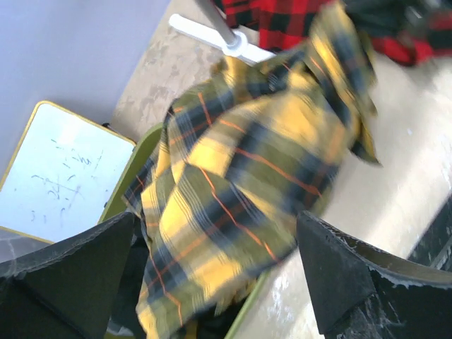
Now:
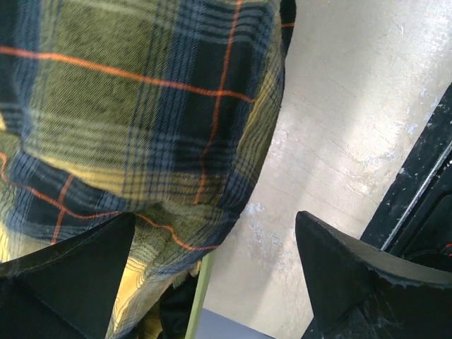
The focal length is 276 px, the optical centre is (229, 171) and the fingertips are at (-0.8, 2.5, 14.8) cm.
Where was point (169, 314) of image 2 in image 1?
[204, 334]
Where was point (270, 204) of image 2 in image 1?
[293, 281]
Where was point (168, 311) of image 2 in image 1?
[206, 330]
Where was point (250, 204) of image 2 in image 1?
[277, 278]
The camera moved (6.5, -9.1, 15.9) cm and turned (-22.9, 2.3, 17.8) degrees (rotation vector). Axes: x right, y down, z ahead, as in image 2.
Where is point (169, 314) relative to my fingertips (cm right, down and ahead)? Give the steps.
Same point in image 1: (204, 334)
Lens distortion: small
With the camera's turn undone = (204, 334) rotated by (22.9, -2.3, -17.8) degrees = (226, 211)
Disparity in y = 211 − 314 = -103 px
Pixels from centre = 211 − 171 = 40 px
Depth = (focal length × move down − pixels from centre × move ahead) ÷ disparity = (276 × (-9.1) − 40 × 15.9) ÷ (-103) = (-2511.6 − 636) ÷ (-103) = -3147.6 ÷ (-103) = 30.6 cm
Right of the camera ≈ -6.8 cm
Down from the camera ≈ 16.0 cm
From the fingertips = (right, down, depth) − fingertips = (-6.8, 16.0, 30.6) − (-0.8, 2.5, 14.8) = (-6.0, 13.5, 15.8) cm
Would closing now pinch that exact spot? no
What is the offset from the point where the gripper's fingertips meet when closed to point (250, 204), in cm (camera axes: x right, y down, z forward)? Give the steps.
Same point in image 1: (277, 278)
Lens distortion: small
With the camera's turn undone = (277, 278) rotated by (22.9, -2.3, -17.8) degrees = (275, 148)
Disparity in y = 148 − 204 = -56 px
Pixels from centre = 148 − 171 = -23 px
Depth = (focal length × move down − pixels from centre × move ahead) ÷ disparity = (276 × (-9.1) − (-23) × 15.9) ÷ (-56) = (-2511.6 − (-365.7)) ÷ (-56) = -2145.9 ÷ (-56) = 38.3 cm
Right of the camera = (x − centre x) × depth ÷ focal length = (250 − 229) × 38.3 ÷ 276 = 2.9 cm
Down from the camera = (y − centre y) × depth ÷ focal length = (204 − 171) × 38.3 ÷ 276 = 4.6 cm
From the fingertips = (right, down, depth) − fingertips = (2.9, 4.6, 38.3) − (-0.8, 2.5, 14.8) = (3.7, 2.1, 23.5) cm
Would closing now pinch that exact spot? no
